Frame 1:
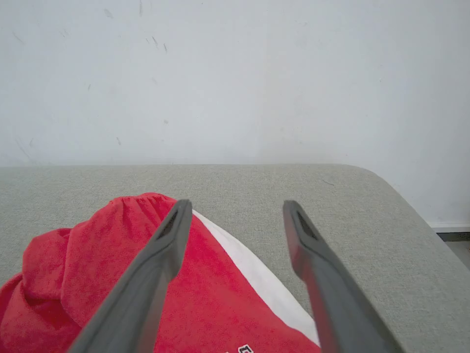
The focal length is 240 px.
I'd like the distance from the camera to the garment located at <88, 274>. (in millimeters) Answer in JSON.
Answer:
{"estimate_mm": 195}
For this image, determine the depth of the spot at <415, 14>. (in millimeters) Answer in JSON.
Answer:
{"estimate_mm": 434}
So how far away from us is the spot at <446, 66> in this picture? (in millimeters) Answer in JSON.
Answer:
{"estimate_mm": 482}
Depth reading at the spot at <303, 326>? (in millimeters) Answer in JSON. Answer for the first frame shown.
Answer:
{"estimate_mm": 211}
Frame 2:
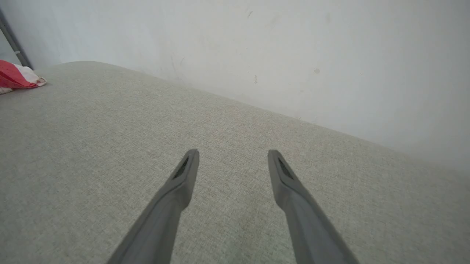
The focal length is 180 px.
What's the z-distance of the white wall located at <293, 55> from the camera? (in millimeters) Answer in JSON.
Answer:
{"estimate_mm": 359}
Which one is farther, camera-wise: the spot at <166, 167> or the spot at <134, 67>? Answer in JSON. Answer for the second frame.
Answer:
{"estimate": "spot at <134, 67>"}
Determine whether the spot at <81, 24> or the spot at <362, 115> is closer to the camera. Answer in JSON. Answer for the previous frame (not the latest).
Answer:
{"estimate": "spot at <81, 24>"}
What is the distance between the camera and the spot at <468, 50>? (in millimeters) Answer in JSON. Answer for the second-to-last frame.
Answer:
{"estimate_mm": 464}
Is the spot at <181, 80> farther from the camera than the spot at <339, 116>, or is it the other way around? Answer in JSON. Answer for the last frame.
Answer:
{"estimate": "spot at <181, 80>"}
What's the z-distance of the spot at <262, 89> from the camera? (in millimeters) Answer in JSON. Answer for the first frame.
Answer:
{"estimate_mm": 521}
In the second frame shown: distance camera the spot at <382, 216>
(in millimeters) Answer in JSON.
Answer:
{"estimate_mm": 150}
